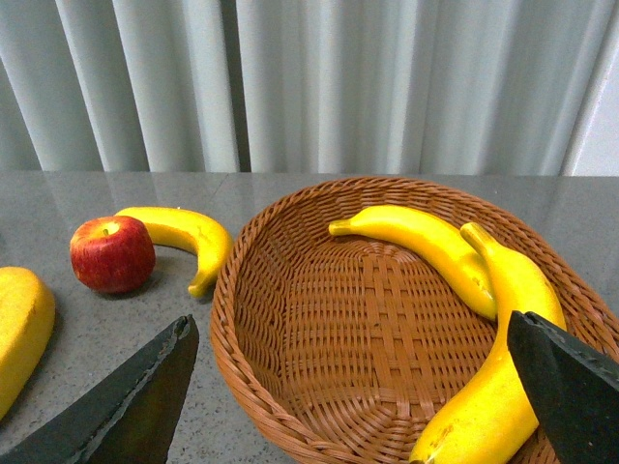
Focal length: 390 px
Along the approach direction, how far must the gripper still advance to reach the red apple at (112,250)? 0.206 m
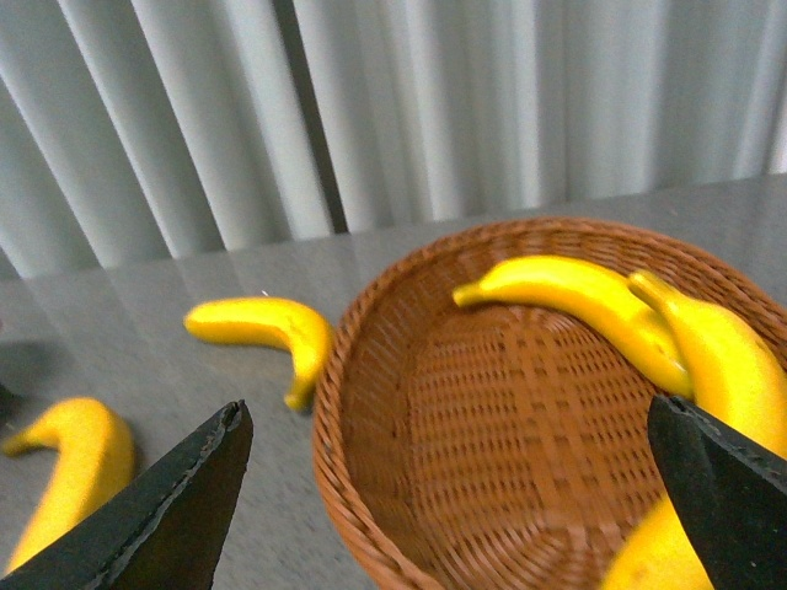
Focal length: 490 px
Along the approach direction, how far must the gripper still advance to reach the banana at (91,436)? 0.151 m
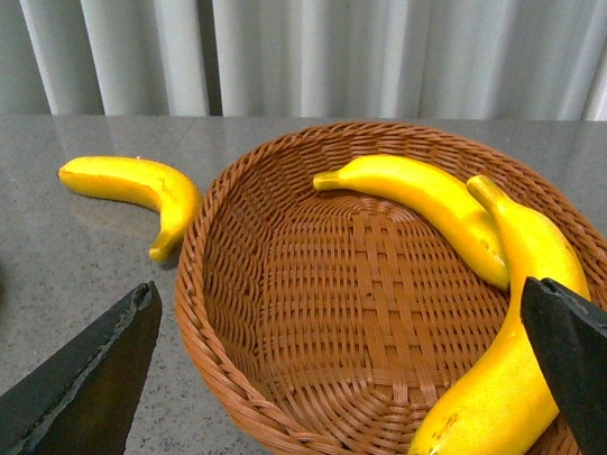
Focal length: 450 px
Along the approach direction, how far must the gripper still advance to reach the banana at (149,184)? 0.268 m
